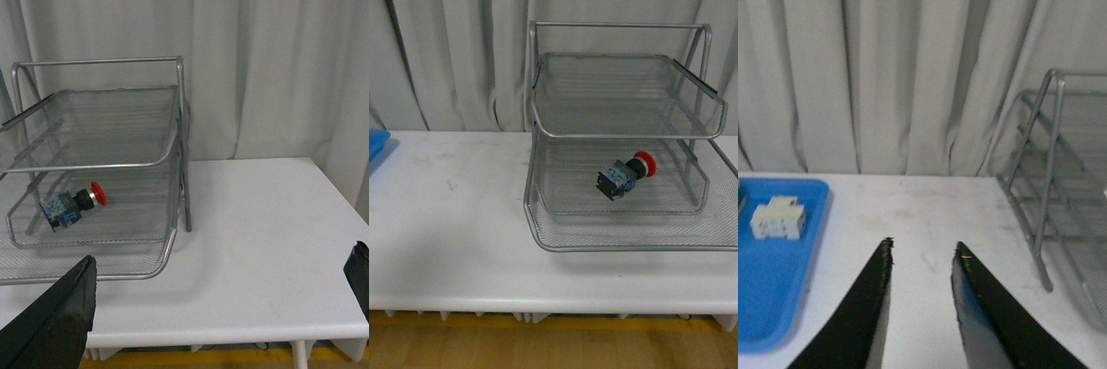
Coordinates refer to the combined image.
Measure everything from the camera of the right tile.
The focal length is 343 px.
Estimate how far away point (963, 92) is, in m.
0.581
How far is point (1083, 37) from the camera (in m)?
0.513
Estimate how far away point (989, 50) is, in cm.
52.3
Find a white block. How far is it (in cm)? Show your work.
Location: (779, 217)
Edges: (752, 217), (805, 217)
Size in the image = 805 - 752 = 53 px
True size ~ 8.1 cm
Distance = focal length * true size / size in the image = 343 * 8.1 / 53 = 52.4 cm
